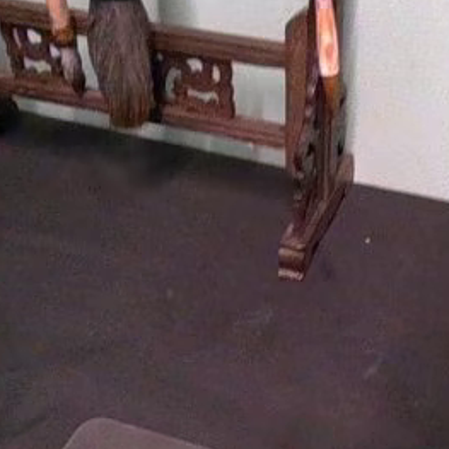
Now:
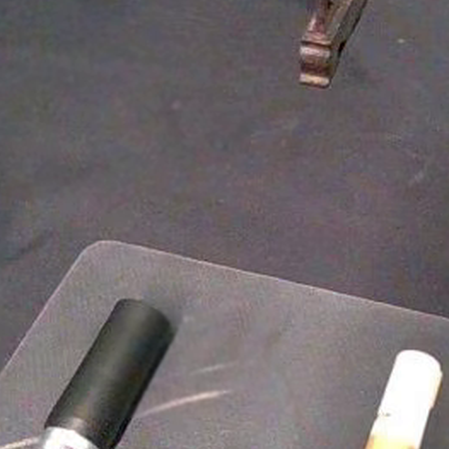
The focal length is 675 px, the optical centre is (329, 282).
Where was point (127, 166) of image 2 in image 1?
[123, 349]
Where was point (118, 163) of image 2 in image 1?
[116, 346]
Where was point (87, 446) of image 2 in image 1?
out of view
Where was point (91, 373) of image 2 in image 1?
out of view
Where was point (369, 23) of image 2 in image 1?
[341, 222]
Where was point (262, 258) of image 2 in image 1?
[232, 440]
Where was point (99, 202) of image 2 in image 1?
[97, 382]
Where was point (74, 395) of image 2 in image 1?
out of view
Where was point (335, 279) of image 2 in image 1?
out of view
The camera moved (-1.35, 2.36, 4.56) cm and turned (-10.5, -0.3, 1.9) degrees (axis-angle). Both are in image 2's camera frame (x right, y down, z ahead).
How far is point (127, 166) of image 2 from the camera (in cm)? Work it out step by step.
Match in image 1: (123, 349)
Lens distortion: small
With the camera's turn undone = (123, 349) rotated by (10.5, 0.3, -1.9) degrees = (128, 232)
Disparity in y = 232 − 166 = 66 px
Pixels from centre = 232 − 282 = -50 px
Depth = (focal length × move down − pixels from centre × move ahead) / disparity = (675 × 2.36 − (-50) × 4.56) / 66 = (1593 − (-228)) / 66 = 1821 / 66 = 27.6 cm
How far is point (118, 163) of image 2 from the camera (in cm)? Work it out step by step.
Match in image 1: (116, 346)
Lens distortion: small
With the camera's turn undone = (116, 346) rotated by (10.5, 0.3, -1.9) degrees = (120, 229)
Disparity in y = 229 − 163 = 66 px
Pixels from centre = 229 − 282 = -53 px
Depth = (focal length × move down − pixels from centre × move ahead) / disparity = (675 × 2.36 − (-53) × 4.56) / 66 = (1593 − (-241.68)) / 66 = 1834.68 / 66 = 27.8 cm
